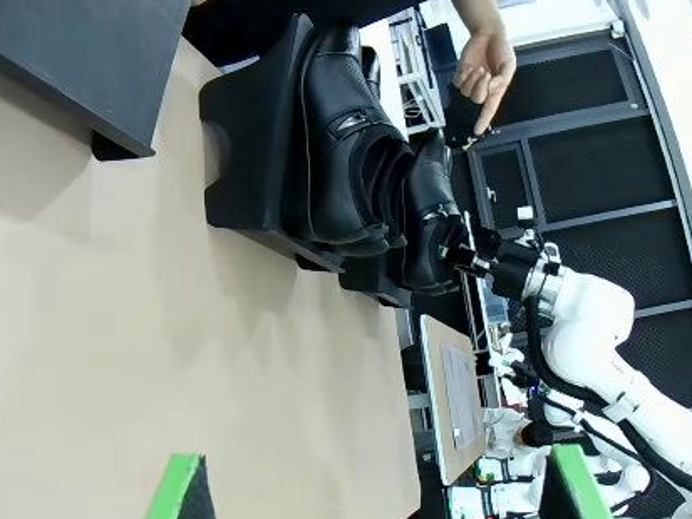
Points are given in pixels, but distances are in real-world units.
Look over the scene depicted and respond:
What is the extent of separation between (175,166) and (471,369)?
2.566 meters

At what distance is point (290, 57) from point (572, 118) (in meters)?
4.686

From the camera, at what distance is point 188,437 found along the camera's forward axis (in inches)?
18.79

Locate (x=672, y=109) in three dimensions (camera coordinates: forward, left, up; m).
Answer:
(4.174, -2.524, 1.207)

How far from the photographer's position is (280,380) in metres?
0.669

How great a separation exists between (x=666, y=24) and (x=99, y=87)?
16.780 ft

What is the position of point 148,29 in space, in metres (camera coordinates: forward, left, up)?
(0.387, 0.138, 0.160)

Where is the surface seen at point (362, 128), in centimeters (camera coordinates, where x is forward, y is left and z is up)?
(59.6, -1.6, 13.1)

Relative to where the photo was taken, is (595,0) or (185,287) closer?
(185,287)

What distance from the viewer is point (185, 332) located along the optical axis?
0.511 metres

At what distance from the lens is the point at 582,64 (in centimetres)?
478.0

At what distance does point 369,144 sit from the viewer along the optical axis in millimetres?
601

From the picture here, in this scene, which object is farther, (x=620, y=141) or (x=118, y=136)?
(x=620, y=141)

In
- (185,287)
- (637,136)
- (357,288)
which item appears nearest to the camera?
(185,287)

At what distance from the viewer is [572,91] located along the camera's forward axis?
479.6 centimetres

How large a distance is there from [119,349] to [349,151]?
290mm

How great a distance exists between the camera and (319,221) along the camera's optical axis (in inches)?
23.42

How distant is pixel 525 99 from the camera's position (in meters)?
4.956

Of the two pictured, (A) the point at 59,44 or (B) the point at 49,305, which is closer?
(A) the point at 59,44

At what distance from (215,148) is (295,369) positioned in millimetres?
275

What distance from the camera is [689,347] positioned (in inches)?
165.83

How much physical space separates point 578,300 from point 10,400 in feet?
2.533

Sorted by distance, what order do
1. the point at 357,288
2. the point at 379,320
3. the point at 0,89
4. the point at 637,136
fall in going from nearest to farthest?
the point at 0,89 < the point at 357,288 < the point at 379,320 < the point at 637,136
